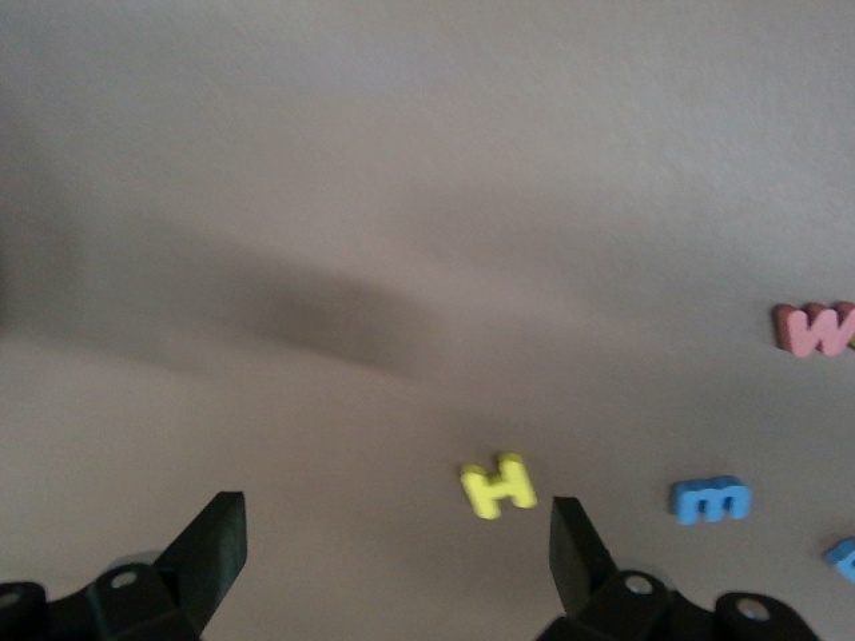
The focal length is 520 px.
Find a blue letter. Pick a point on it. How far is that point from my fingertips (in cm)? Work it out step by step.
Where the fingertips would meet: at (399, 521), depth: about 16.4 cm
Blue letter: at (711, 500), depth: about 27.1 cm
Ahead = object depth - fingertip depth = 27.1 - 16.4 = 10.7 cm
Right of the fingertips: about 15.8 cm
Down from the fingertips: about 3.0 cm
Distance = sqrt(ahead^2 + right^2 + down^2) = sqrt(10.7^2 + 15.8^2 + 3.0^2) = 19.3 cm
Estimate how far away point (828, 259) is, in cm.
22.8
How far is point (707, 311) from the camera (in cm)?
23.7
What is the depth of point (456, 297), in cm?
23.1
